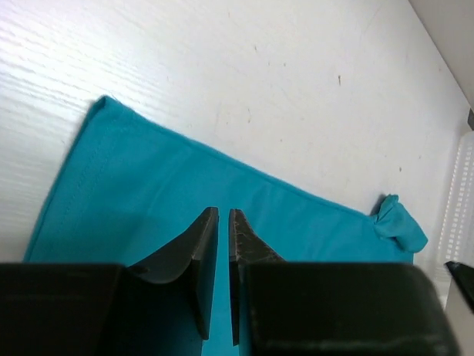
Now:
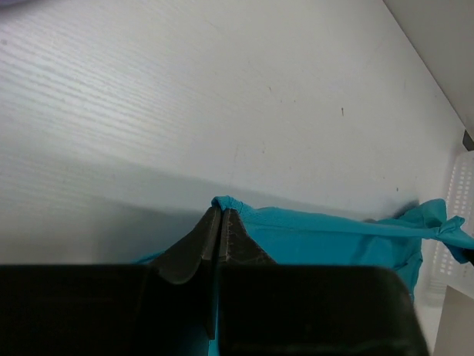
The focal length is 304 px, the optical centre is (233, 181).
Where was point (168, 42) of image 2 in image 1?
out of view
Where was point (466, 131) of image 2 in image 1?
[471, 110]
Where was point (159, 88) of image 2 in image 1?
[118, 38]
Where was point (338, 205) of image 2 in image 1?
[336, 185]
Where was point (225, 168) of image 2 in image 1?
[204, 138]
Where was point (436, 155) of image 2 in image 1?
[441, 134]
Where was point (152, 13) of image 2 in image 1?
out of view
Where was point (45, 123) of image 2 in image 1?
out of view
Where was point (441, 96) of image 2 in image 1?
[445, 70]
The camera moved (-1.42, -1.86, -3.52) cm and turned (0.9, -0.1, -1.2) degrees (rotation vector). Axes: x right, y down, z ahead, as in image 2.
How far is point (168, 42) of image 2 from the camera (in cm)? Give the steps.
Same point in image 1: out of view, so can't triangulate
Estimated depth ≈ 22.2 cm
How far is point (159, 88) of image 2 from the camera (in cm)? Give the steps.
Same point in image 1: (118, 38)
Lens distortion: small
Corrected for the turn = (118, 38) rotated by (-0.9, 0.1, 1.2) degrees = (122, 42)
Disparity in y = 42 − 88 = -46 px
Pixels from centre = 42 − 181 = -139 px
Depth = (focal length × move down − pixels from centre × move ahead) / disparity = (304 × (-1.86) − (-139) × (-3.52)) / (-46) = (-565.44 − 489.28) / (-46) = -1054.72 / (-46) = 22.9 cm
